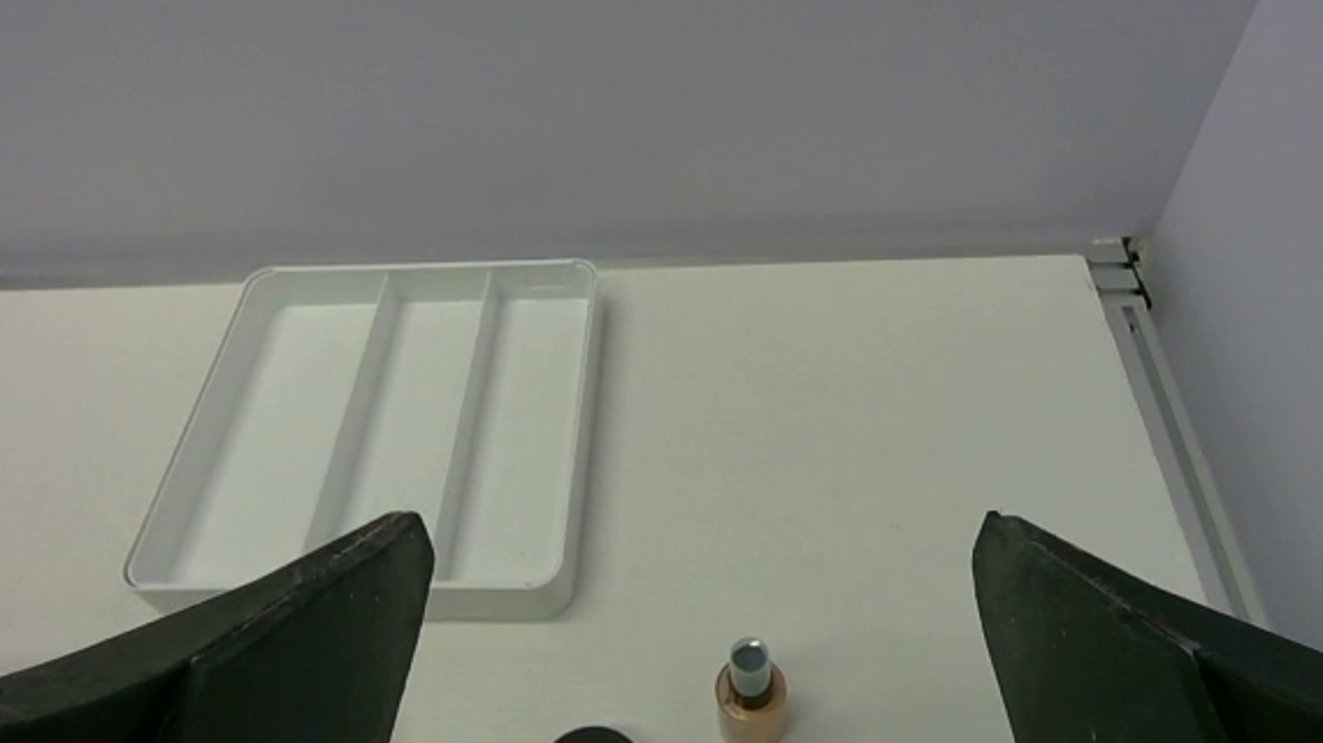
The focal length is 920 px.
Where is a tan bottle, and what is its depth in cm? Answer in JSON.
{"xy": [753, 686], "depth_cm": 43.9}
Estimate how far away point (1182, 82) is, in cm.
63.8
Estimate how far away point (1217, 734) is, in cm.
7.7
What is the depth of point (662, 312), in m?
0.705
